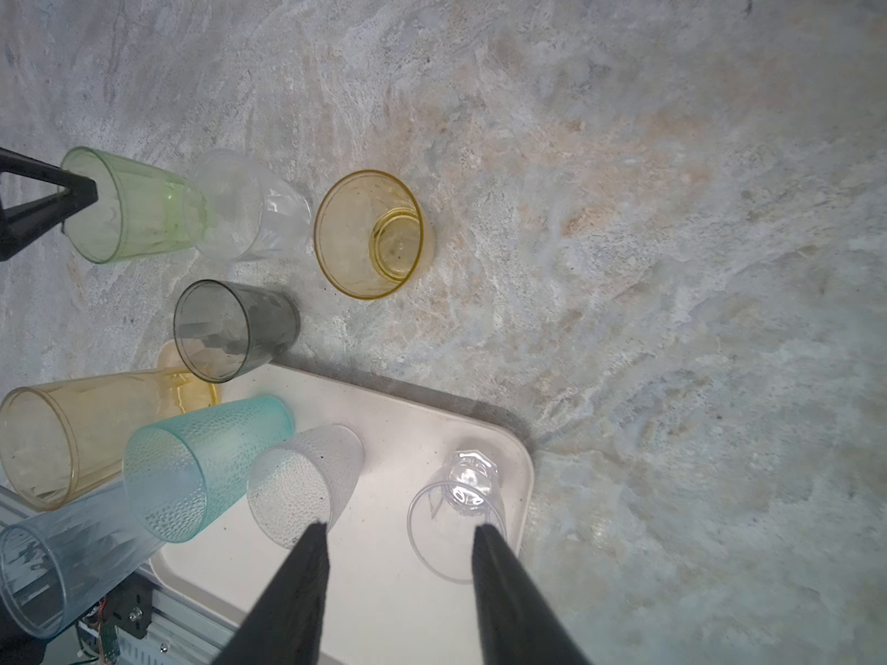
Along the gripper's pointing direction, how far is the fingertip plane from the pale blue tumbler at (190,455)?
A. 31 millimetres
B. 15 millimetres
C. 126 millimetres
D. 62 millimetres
C
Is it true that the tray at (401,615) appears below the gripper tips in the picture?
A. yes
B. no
A
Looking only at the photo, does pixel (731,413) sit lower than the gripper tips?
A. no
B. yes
A
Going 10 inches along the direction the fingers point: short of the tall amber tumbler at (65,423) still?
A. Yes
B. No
B
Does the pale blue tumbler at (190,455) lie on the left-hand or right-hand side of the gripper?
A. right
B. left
B
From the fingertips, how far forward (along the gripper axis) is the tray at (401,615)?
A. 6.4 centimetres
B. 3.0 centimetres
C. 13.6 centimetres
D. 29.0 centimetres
C
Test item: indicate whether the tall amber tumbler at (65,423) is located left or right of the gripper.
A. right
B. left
B
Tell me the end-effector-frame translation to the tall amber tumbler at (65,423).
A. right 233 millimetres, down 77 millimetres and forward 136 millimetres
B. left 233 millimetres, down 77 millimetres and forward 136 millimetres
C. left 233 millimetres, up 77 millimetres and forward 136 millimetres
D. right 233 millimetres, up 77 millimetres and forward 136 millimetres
B
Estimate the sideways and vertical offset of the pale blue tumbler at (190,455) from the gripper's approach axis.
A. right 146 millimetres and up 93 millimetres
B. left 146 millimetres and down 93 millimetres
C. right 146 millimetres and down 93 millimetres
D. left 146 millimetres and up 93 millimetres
B
